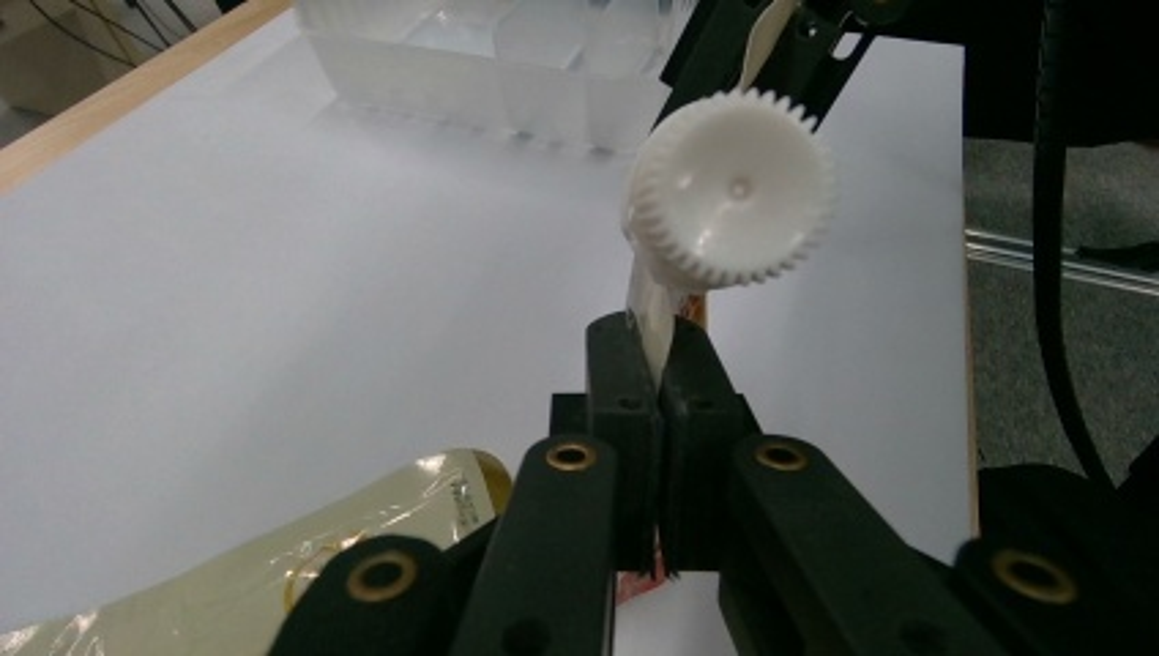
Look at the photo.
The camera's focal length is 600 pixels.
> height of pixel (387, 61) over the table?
38 mm
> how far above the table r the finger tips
106 mm
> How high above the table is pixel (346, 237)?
0 mm
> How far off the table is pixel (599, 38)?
17 mm
